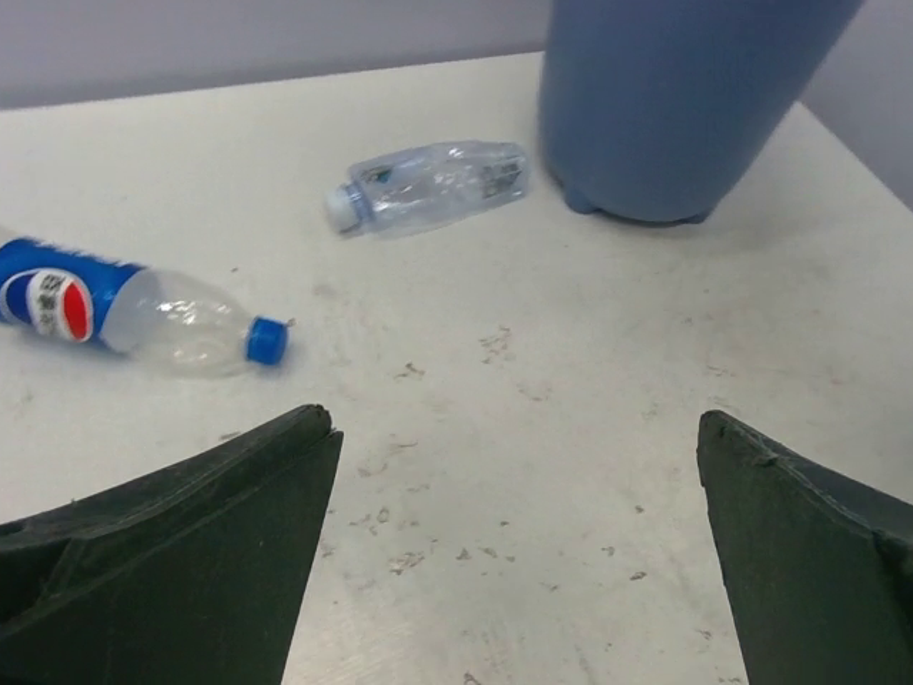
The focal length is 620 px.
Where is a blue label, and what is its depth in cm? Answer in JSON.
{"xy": [47, 286], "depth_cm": 36.7}
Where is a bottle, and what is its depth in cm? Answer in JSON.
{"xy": [136, 310], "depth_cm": 37.9}
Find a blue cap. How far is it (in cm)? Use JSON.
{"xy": [267, 331], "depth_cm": 40.1}
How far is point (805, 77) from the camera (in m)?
0.442
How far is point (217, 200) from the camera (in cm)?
49.6
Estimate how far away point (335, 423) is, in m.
0.413
